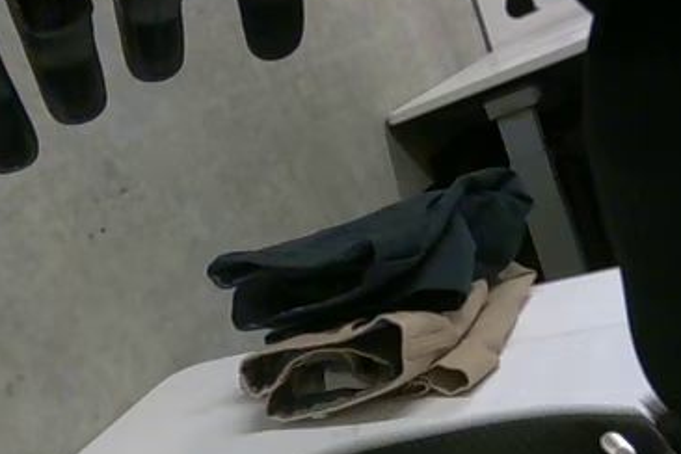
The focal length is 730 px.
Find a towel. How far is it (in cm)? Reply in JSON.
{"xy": [406, 352], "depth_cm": 54.2}
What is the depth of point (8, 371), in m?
0.787
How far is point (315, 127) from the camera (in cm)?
144.3
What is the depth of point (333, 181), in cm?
146.8
